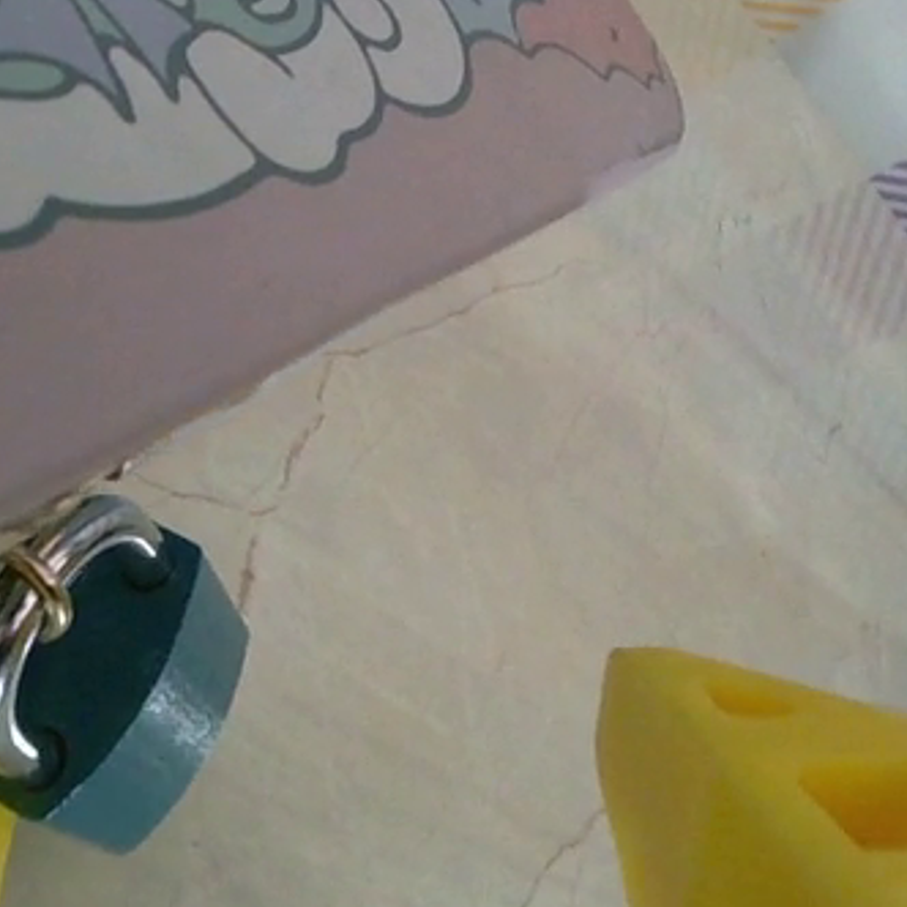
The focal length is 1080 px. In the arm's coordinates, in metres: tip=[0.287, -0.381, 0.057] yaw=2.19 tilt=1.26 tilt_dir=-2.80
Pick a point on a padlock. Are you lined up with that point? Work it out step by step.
Padlock: pixel (94, 706)
Where the gripper would land if lowered vertically: (84, 801)
Gap right in the image ≈ -0.020 m
Gap up in the image ≈ -0.003 m
Image right, in the arm's axes = (cos(yaw), sin(yaw)) = (cos(2.19), sin(2.19)) = (-0.580, 0.814)
Image up, in the arm's axes = (-sin(yaw), cos(yaw)) = (-0.814, -0.580)
Move = gap right × image right + gap up × image up = -0.020 × (-0.580, 0.814) + (-0.003) × (-0.814, -0.580) = (0.014, -0.015) m
New position = tip + move = (0.287, -0.381) + (0.014, -0.015) = (0.301, -0.396) m
Length of the move = √(0.014² + (-0.015)²) = 0.021 m
Lined up (within 0.02 m)? 0.021 ≥ 0.02, so no
